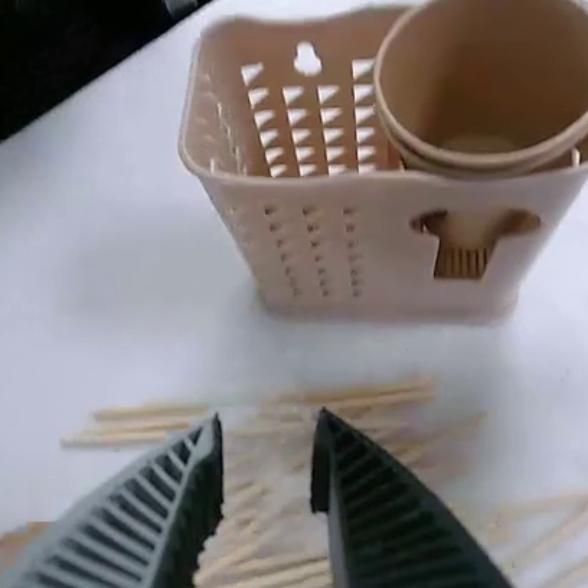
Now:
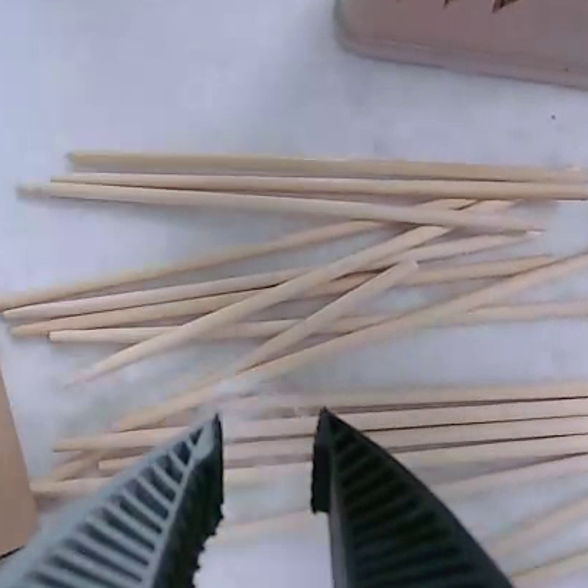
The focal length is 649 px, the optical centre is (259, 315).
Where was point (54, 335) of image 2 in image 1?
hidden
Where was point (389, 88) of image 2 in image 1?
[300, 339]
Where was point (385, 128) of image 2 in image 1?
[302, 367]
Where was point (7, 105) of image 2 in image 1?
[45, 386]
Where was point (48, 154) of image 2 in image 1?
[79, 418]
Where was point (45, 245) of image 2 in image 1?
[87, 485]
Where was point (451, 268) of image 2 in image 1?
hidden
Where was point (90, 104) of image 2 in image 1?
[102, 377]
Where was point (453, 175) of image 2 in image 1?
[350, 395]
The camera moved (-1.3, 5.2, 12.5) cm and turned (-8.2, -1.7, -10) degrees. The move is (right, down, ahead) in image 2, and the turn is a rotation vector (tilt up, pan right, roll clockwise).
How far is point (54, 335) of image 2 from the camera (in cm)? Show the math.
In image 1: hidden, so can't triangulate
Estimated depth: about 24.0 cm
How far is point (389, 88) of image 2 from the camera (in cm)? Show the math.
In image 1: (300, 339)
Lens distortion: small
Corrected for the turn = (300, 339) rotated by (8.2, 1.7, 10) degrees = (323, 255)
Parallax in y = 255 - 88 = 167 px
Pixels from centre = 255 - 315 = -60 px
Depth = (focal length * move down - pixels from centre * move ahead) / parallax = (649 * 5.2 - (-60) * 12.5) / 167 = (3374.8 - (-750)) / 167 = 4124.8 / 167 = 24.7 cm
